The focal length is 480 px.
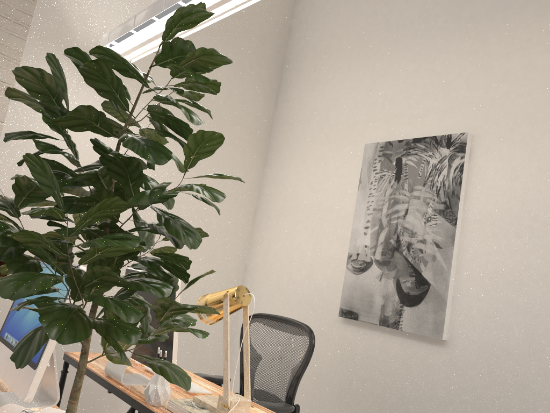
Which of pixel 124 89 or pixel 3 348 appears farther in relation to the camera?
pixel 3 348

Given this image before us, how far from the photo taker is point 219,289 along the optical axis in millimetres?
3798

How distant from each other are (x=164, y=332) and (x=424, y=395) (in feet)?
7.12

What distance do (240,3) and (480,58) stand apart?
1.63 meters

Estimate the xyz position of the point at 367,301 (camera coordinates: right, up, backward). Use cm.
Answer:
(58, -55, -298)

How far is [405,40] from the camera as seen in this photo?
330 cm

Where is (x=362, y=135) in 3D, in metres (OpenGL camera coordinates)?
(0.62, 0.56, -3.38)

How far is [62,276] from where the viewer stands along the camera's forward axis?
70cm

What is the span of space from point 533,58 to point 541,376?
1.67 metres

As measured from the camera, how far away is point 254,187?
4.03 meters

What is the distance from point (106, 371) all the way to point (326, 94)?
2586mm

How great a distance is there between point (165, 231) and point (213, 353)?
3.12 metres

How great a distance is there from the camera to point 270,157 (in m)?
4.07

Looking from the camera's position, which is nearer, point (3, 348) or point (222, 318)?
point (3, 348)

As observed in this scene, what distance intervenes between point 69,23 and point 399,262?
8.31 feet

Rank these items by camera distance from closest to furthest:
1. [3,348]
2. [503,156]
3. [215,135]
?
[215,135] → [3,348] → [503,156]

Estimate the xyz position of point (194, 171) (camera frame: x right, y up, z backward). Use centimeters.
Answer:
(-61, 32, -362)

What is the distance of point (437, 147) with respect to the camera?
9.42 ft

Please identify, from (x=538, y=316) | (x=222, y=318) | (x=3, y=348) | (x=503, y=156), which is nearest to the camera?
(x=3, y=348)

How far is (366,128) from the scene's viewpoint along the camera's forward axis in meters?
3.37

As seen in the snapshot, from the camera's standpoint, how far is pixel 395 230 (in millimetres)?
2953

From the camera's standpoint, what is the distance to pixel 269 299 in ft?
12.1
